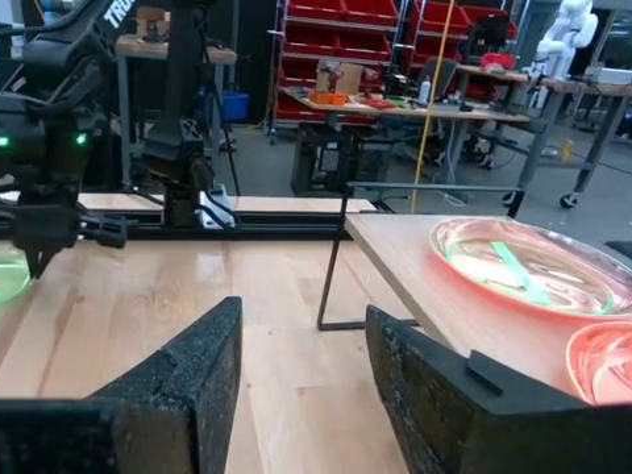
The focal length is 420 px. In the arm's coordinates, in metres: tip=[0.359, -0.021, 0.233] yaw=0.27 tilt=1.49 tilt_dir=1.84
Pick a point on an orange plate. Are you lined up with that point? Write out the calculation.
Orange plate: pixel (540, 269)
Spot straight below the gripper: below the image
Offset right in the image: about 0.226 m
Offset up in the image: about 0.208 m
Image right, in the arm's axes = (cos(yaw), sin(yaw)) = (cos(0.27), sin(0.27)) = (0.964, 0.267)
Image up, in the arm's axes = (-sin(yaw), cos(yaw)) = (-0.267, 0.964)
Move = offset right * image right + offset up * image up = 0.226 * (0.964, 0.267) + 0.208 * (-0.267, 0.964) = (0.162, 0.261) m
New position = tip + move = (0.359, -0.021) + (0.162, 0.261) = (0.521, 0.240) m
Length of the move = sqrt(0.162^2 + 0.261^2) = 0.307 m
Lined up (within 0.02 m)? 0.307 >= 0.02, so no
